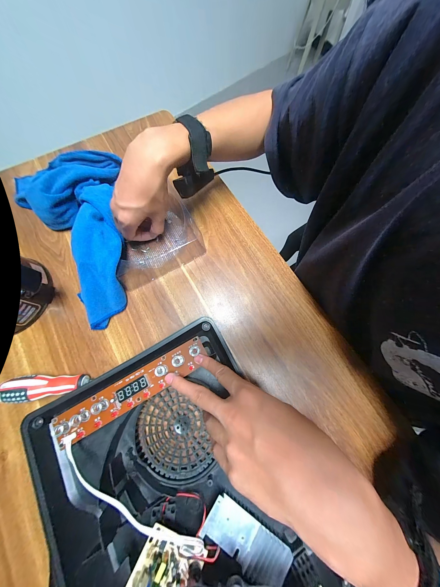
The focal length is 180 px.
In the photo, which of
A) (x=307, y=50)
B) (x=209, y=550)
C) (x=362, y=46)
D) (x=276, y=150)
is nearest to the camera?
(x=362, y=46)

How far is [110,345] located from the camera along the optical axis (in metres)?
0.307

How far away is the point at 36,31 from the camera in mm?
328

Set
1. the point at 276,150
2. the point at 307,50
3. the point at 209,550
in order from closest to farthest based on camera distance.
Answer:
the point at 209,550, the point at 276,150, the point at 307,50

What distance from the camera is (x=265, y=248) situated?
1.177 ft

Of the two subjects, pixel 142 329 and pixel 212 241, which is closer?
pixel 142 329

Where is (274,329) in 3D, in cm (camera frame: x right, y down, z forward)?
(9.2, 6.2, 31.6)

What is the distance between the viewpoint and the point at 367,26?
0.498 feet

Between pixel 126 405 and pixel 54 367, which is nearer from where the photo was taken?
pixel 126 405

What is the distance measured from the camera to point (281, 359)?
302mm

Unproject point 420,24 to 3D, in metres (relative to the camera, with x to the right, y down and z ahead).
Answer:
(0.129, -0.173, 0.119)

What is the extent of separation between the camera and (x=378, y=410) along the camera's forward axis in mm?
281

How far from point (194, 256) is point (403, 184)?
11.11 inches

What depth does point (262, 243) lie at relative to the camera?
36.2cm

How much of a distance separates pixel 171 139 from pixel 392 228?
0.271m

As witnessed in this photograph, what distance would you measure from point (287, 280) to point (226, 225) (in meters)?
0.162

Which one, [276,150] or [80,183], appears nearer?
[276,150]

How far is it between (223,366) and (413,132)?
276 millimetres

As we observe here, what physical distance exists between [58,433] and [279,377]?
0.296m

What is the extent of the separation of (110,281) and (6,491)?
0.313 metres

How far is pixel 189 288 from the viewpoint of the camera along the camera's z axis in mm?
336

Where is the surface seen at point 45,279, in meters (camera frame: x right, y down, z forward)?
(-0.310, -0.026, 0.328)

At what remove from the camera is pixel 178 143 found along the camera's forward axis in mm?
240
